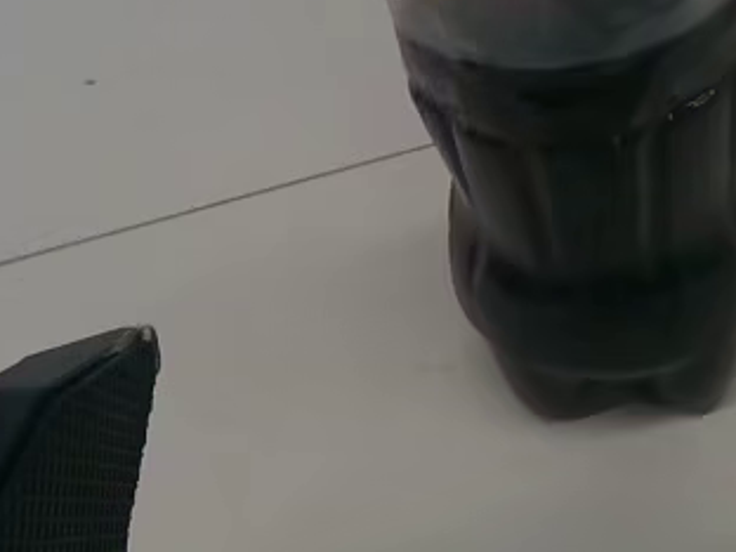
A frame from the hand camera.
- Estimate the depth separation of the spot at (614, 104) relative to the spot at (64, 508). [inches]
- 2.3 inches
